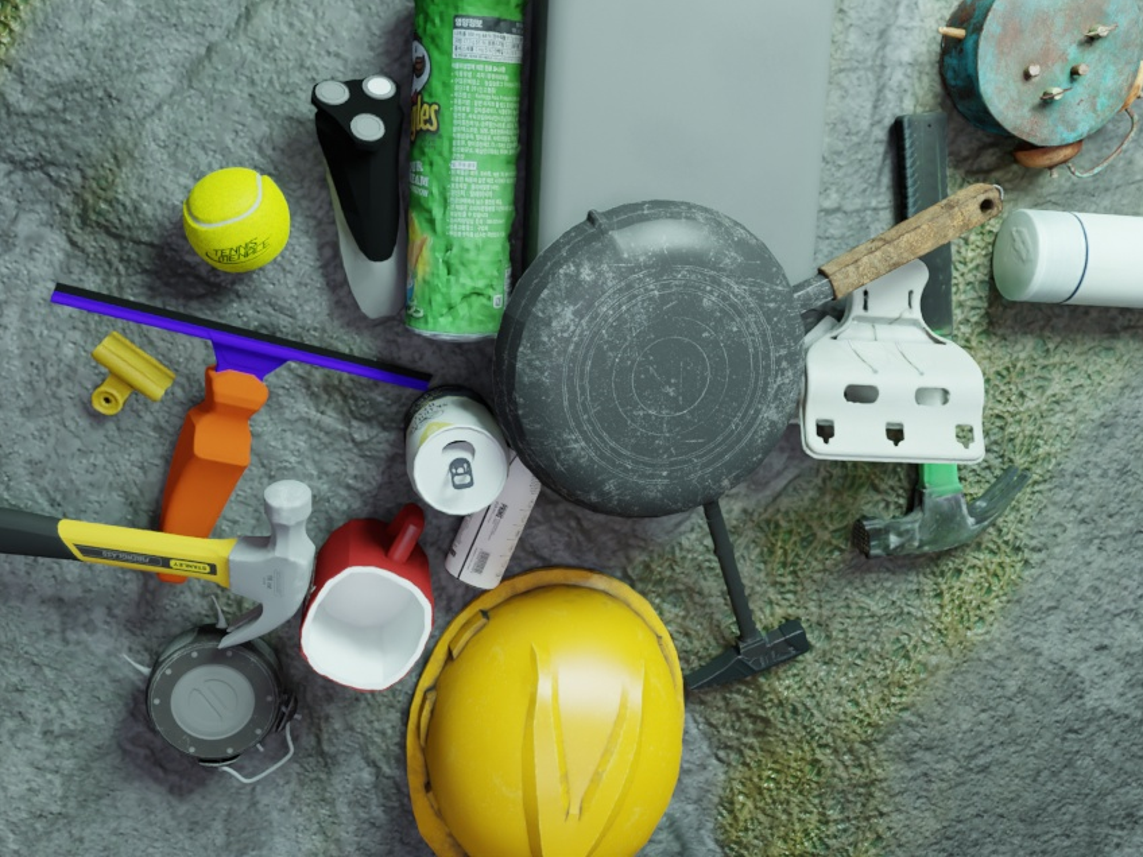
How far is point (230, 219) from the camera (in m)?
0.75
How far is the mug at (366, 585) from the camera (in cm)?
83.0
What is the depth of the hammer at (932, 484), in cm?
89.3
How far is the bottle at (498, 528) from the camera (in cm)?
86.2
